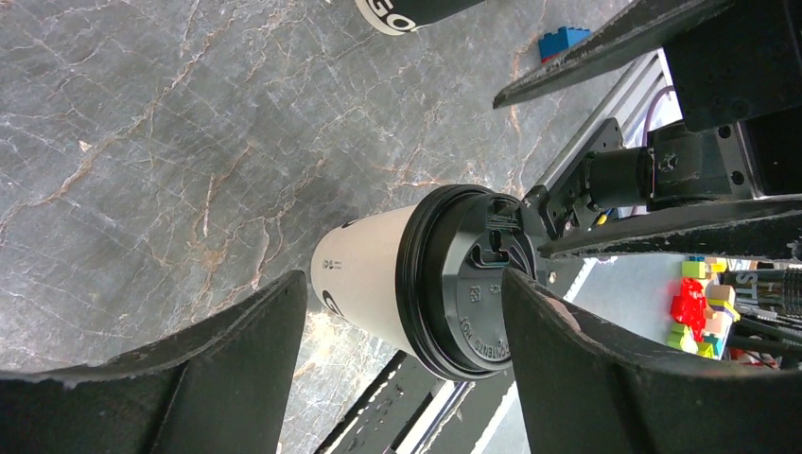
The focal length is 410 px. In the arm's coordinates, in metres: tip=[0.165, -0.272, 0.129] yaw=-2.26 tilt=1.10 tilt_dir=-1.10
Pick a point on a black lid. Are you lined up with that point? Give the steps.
Black lid: pixel (463, 240)
Going straight down, the gripper lands at: (279, 271)
Gap right in the image ≈ 0.028 m
Gap up in the image ≈ 0.015 m
Image right, in the arm's axes = (cos(yaw), sin(yaw)) = (cos(-2.26), sin(-2.26)) = (-0.636, -0.772)
Image up, in the arm's axes = (-sin(yaw), cos(yaw)) = (0.772, -0.636)
Move = gap right × image right + gap up × image up = 0.028 × (-0.636, -0.772) + 0.015 × (0.772, -0.636) = (-0.006, -0.031) m
Goal = tip + move = (0.165, -0.272) + (-0.006, -0.031) = (0.159, -0.303) m
Length of the move = √((-0.006)² + (-0.031)²) = 0.032 m
Lined up (within 0.02 m)? 0.032 ≥ 0.02, so no
